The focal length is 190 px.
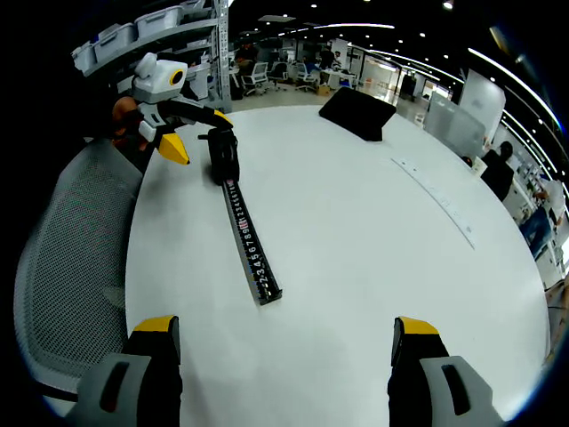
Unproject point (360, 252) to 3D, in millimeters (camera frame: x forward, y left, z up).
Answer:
(222, -93, -34)

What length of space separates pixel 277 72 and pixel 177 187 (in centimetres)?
486.7

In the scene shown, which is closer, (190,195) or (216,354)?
(216,354)

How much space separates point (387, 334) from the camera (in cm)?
15.9

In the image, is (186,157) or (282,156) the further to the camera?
(282,156)

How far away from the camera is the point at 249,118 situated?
495 mm

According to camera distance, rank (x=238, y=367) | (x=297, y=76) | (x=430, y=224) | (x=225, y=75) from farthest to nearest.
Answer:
(x=297, y=76) → (x=225, y=75) → (x=430, y=224) → (x=238, y=367)

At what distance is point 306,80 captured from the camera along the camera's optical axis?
3.464 m

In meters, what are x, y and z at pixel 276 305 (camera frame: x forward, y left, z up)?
(0.181, 0.009, -0.082)

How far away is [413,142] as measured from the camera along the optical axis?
45.3 centimetres

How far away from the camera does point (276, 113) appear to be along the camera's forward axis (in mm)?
522

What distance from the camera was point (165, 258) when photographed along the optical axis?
0.207 meters

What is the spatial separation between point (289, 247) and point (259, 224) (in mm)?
51

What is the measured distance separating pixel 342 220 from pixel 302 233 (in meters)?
0.062

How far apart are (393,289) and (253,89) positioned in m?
4.337

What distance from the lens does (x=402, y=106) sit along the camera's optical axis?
10.272 ft

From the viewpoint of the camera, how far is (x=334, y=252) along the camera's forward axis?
0.222 m

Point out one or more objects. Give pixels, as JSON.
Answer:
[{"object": "grey mesh chair", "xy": [72, 268]}]
